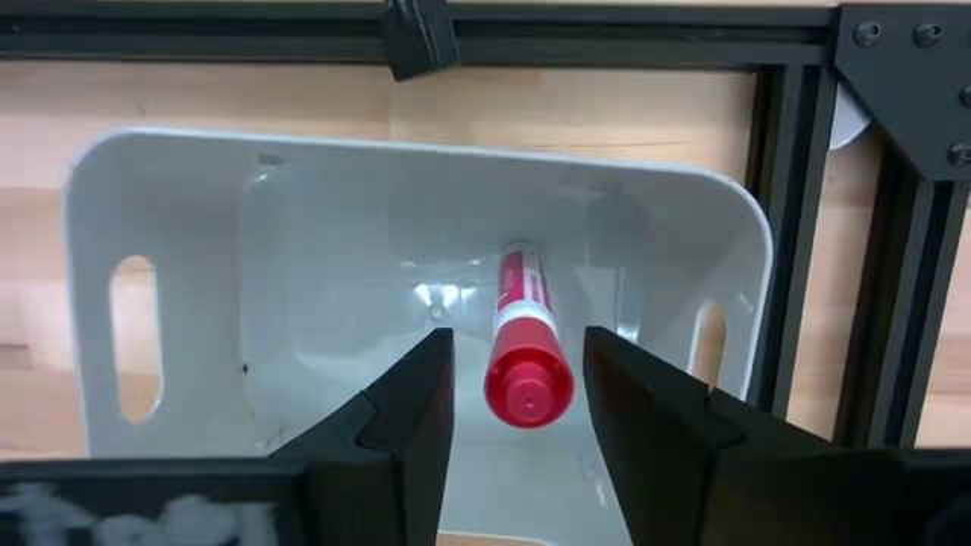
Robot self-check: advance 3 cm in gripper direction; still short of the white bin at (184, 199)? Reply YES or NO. YES.
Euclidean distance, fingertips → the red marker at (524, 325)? Approx. 0.7 cm.
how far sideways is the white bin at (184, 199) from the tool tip Left: 11.9 cm.
